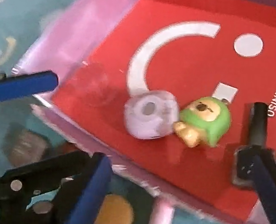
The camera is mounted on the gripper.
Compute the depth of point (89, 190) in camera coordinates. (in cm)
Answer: 9.3 cm.
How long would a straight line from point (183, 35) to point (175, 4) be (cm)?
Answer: 5.8 cm.
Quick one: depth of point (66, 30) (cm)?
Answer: 29.5 cm.
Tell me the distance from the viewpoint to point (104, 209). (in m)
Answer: 0.215 m.
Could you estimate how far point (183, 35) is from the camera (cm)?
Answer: 29.3 cm.
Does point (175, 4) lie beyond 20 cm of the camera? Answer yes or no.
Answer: Yes.
